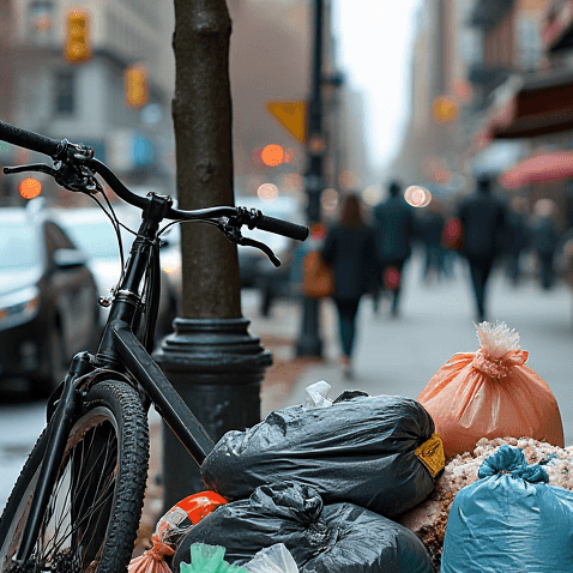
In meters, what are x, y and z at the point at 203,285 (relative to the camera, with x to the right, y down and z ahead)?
(-0.33, 0.00, 6.97)

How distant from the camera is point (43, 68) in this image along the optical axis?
79.2 metres

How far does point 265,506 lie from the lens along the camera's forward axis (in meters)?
4.42

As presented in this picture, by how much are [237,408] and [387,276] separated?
62.1ft

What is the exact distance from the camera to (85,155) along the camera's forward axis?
4.91 m

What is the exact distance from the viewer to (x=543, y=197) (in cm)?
6322

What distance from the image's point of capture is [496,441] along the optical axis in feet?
16.5

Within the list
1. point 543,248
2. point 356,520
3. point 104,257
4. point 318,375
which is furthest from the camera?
point 543,248

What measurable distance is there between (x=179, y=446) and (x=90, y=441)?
6.07 ft

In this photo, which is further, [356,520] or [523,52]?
[523,52]

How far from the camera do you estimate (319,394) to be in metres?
4.77

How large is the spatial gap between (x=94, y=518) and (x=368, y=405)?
80 centimetres

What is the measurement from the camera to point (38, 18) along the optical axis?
2878 inches

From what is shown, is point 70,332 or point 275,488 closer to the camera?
point 275,488

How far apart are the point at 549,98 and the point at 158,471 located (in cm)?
1346

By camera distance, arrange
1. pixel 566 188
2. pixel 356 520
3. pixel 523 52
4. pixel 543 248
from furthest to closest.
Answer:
pixel 523 52 > pixel 566 188 > pixel 543 248 > pixel 356 520

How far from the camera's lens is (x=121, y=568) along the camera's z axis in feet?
13.7

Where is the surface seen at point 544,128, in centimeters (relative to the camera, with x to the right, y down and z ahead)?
(396, -241, 2685)

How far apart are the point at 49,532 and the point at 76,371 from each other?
45cm

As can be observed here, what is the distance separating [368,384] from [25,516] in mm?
10228

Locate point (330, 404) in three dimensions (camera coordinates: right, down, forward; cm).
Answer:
(12, 32, 467)

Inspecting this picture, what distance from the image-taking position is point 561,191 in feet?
188

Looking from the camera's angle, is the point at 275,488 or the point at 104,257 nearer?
the point at 275,488
